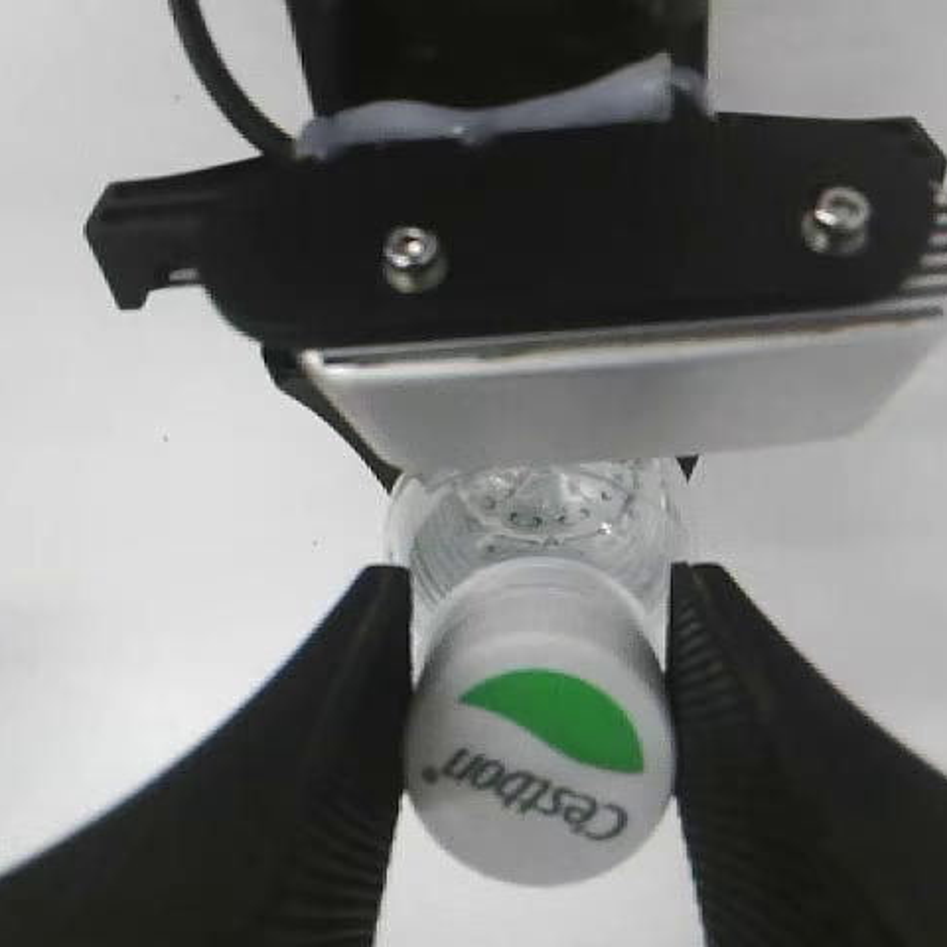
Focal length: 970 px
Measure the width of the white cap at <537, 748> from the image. 2.9 cm
